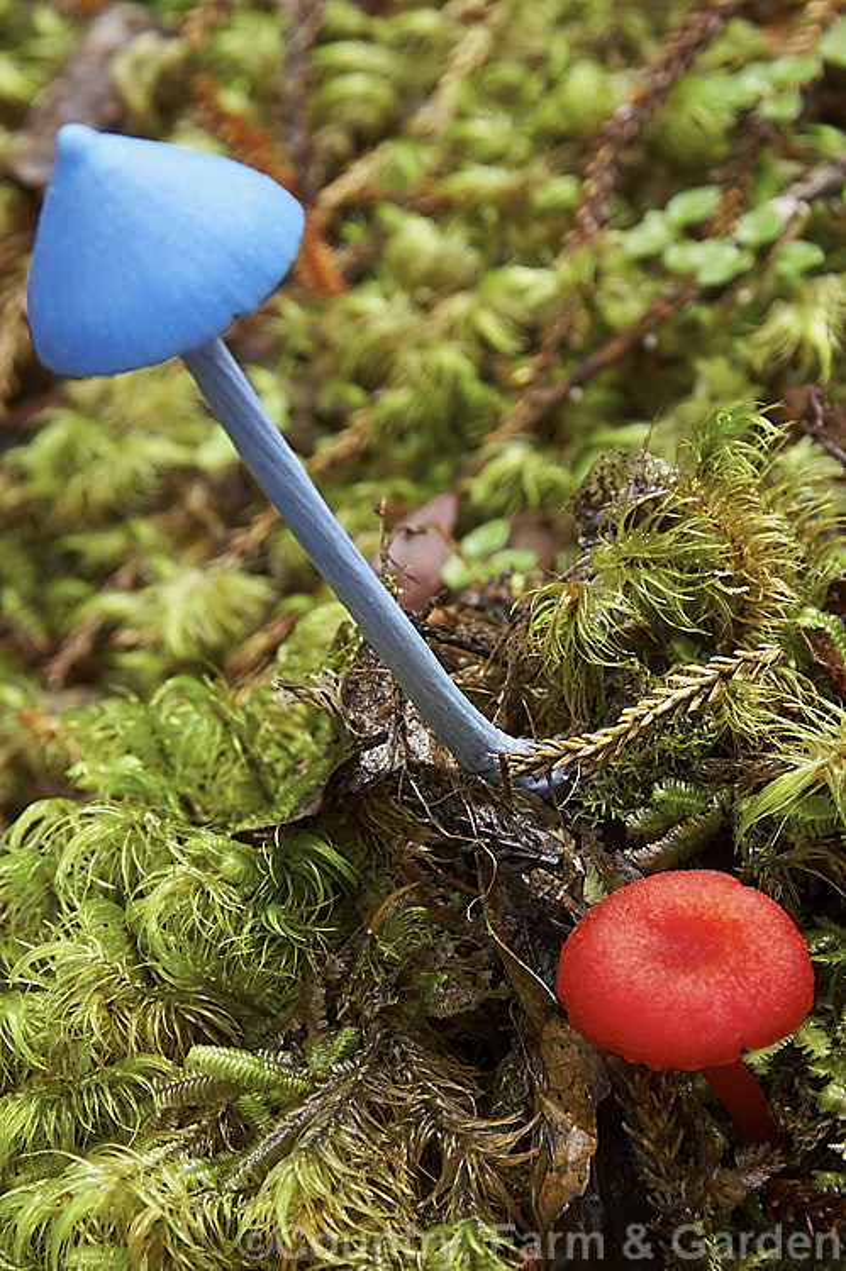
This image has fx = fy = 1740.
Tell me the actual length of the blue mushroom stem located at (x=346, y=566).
0.050 m
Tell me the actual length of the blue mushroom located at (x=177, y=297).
0.069 m
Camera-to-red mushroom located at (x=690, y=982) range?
0.151 m
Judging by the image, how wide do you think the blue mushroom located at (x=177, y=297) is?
0.023 m
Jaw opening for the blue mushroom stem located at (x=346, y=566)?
0.004 m
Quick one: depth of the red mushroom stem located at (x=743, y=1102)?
0.163 m
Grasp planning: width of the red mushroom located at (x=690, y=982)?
0.020 m
